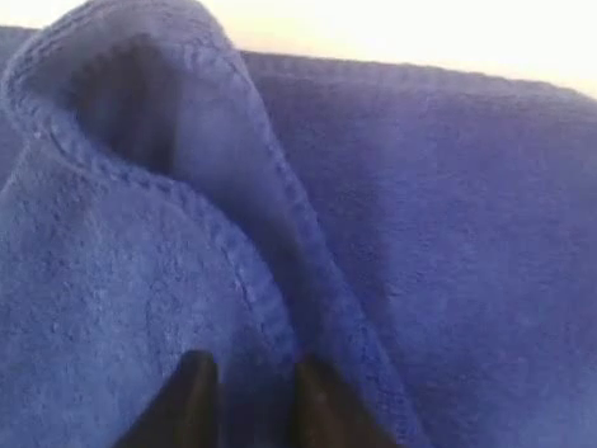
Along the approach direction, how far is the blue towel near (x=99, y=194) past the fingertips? I'd say 50 mm.
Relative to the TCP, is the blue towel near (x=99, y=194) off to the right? nope
